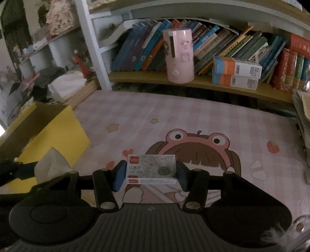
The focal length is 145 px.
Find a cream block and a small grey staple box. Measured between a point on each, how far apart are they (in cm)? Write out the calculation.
Cream block: pixel (51, 166), depth ≈ 12.4 cm
Small grey staple box: pixel (152, 168), depth ≈ 13.8 cm
Gap across the image ≈ 10.7 cm
Depth gap = 13.8 - 12.4 = 1.4 cm
Straight-line distance = √(gap across the image² + depth gap²) = √(10.7² + 1.4²) = 10.8 cm
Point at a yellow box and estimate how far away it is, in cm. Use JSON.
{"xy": [58, 132], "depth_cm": 25.2}
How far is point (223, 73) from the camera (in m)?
0.347
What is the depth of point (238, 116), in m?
0.332
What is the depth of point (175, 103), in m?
0.412
